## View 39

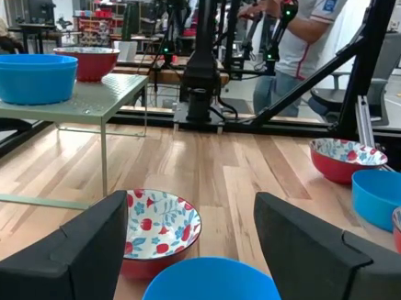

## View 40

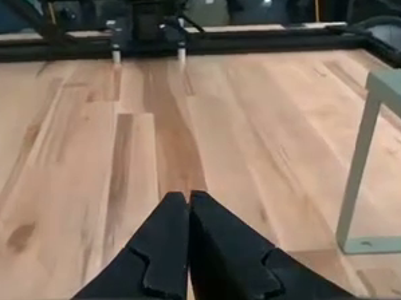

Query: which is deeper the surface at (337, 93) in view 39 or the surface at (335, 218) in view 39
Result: surface at (337, 93) in view 39
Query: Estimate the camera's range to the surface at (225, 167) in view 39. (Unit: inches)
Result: 22.5
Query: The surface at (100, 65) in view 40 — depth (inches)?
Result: 27.6
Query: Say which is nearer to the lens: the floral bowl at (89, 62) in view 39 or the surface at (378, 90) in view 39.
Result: floral bowl at (89, 62) in view 39
